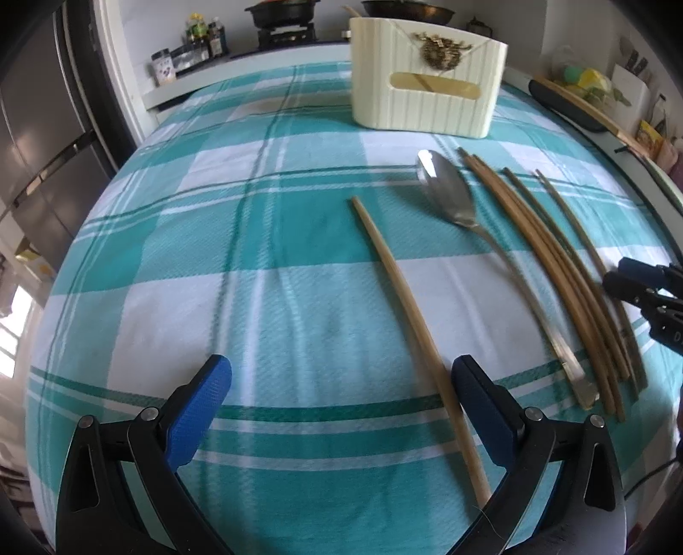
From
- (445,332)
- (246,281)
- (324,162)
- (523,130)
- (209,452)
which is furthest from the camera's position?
(523,130)

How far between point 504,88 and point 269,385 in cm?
79.1

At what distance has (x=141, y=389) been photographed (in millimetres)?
104

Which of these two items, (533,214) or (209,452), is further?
(533,214)

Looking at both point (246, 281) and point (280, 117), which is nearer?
point (246, 281)

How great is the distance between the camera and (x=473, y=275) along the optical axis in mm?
137

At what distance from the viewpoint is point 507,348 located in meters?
0.111

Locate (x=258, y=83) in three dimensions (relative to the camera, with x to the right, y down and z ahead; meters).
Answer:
(-0.168, -0.413, 0.415)

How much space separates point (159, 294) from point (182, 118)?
408mm

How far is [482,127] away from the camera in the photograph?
22.4 cm

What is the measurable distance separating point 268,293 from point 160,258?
9.3cm

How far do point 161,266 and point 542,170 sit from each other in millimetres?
370

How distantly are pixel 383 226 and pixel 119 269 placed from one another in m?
0.199

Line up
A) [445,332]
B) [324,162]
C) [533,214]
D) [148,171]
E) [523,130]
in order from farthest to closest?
[523,130], [148,171], [324,162], [533,214], [445,332]

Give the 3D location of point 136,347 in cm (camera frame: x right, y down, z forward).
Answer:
(-11.8, 3.8, 11.7)

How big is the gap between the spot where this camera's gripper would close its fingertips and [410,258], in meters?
0.064

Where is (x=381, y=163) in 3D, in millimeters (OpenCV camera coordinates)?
(35, -99, 201)

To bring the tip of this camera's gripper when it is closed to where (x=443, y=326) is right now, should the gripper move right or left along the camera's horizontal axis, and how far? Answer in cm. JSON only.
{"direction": "right", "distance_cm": 5.1}

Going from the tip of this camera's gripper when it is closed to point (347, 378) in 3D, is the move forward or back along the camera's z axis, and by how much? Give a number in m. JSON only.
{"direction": "back", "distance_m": 0.021}

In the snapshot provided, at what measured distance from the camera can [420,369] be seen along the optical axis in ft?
0.362

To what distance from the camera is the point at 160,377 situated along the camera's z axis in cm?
10.9

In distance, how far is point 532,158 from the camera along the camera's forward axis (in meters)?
0.223

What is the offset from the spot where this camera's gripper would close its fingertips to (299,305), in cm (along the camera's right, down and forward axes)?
(-2.0, -2.3, 0.1)

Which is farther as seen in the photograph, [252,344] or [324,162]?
[324,162]

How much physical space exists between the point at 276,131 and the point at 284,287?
0.206 m

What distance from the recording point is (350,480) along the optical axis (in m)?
0.084

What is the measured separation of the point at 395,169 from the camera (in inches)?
7.71
